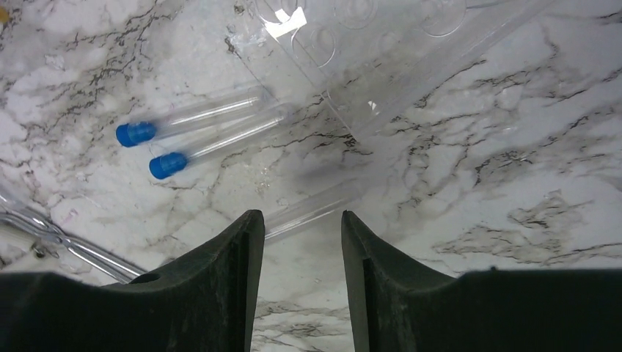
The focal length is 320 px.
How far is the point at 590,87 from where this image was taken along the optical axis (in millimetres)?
129

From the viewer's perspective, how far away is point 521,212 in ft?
0.518

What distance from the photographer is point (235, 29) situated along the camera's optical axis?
0.143 m

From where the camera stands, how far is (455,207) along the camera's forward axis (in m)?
0.163

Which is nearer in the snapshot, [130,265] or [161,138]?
[161,138]

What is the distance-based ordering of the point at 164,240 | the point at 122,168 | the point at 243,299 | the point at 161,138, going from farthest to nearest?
the point at 164,240
the point at 122,168
the point at 161,138
the point at 243,299

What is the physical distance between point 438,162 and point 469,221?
0.038 m

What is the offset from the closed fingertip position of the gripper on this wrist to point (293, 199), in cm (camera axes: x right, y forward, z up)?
(-0.5, 2.8, 0.7)

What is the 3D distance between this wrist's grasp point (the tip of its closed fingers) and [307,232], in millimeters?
39

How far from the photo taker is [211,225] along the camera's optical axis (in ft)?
0.645

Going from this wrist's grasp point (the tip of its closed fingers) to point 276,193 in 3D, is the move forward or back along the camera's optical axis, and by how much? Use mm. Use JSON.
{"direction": "forward", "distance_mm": 29}

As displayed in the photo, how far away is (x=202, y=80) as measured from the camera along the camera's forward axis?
156 millimetres

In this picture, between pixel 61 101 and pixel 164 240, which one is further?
pixel 164 240

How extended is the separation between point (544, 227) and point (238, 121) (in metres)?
0.164

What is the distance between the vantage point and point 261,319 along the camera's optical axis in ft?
0.747

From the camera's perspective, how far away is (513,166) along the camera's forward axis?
148 mm

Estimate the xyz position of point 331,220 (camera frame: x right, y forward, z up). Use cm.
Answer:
(1.1, 18.0, -2.4)

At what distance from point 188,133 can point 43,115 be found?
0.092 metres

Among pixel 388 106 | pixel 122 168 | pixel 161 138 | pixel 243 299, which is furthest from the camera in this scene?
pixel 122 168

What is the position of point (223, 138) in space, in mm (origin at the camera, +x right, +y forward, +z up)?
(-47, 167, 21)

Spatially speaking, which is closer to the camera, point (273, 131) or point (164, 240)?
point (273, 131)

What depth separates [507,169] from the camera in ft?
0.491

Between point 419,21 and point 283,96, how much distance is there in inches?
2.65

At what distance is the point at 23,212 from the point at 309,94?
0.222 meters

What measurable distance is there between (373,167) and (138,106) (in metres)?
0.128

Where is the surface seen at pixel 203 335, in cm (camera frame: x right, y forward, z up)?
(-2.4, 7.0, -3.5)

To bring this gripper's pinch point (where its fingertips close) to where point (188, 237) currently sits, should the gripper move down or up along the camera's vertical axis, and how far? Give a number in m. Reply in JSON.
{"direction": "down", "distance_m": 0.020}
